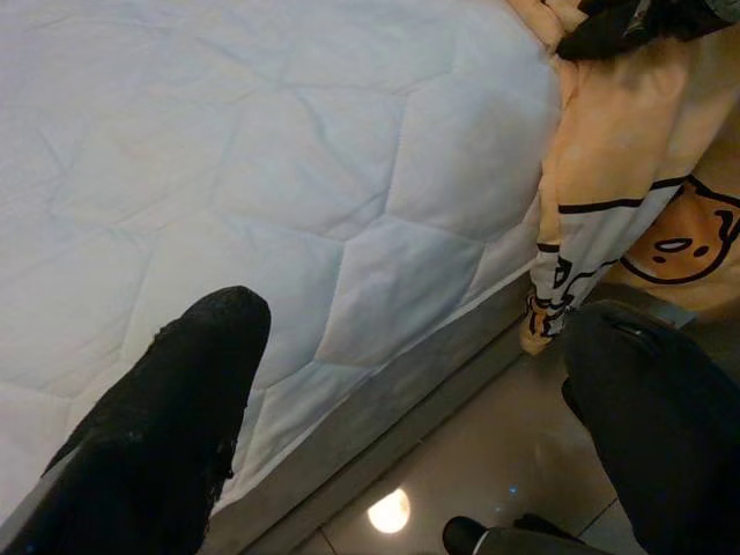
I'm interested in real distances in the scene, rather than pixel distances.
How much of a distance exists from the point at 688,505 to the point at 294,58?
1.182ft

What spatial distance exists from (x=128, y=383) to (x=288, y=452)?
28.6 cm

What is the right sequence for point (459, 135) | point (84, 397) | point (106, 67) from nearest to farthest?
point (84, 397), point (459, 135), point (106, 67)

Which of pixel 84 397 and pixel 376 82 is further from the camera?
pixel 376 82

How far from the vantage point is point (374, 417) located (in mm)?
444

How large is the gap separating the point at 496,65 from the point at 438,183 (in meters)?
0.10

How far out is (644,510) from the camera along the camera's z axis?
0.229 ft

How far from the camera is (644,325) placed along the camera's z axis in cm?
8.0

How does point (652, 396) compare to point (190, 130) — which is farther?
point (190, 130)

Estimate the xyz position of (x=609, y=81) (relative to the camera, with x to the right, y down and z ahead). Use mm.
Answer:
(152, -126, 299)

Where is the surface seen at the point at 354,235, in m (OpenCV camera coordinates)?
(-0.012, -0.028, 0.311)

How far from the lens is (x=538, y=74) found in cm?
33.1

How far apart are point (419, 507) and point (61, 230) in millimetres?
660

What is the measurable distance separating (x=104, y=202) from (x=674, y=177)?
15.46 inches

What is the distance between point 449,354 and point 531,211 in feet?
0.56

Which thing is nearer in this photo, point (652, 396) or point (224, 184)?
point (652, 396)

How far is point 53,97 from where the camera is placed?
373 mm

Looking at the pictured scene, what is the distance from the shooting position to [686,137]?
0.999 feet

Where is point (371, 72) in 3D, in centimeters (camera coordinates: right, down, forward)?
(0.0, -14.7, 33.5)

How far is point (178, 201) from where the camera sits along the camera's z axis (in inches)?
12.44

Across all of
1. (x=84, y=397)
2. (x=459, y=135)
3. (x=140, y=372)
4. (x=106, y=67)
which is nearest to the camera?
(x=140, y=372)

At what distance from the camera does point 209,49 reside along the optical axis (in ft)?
1.20

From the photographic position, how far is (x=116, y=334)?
291mm
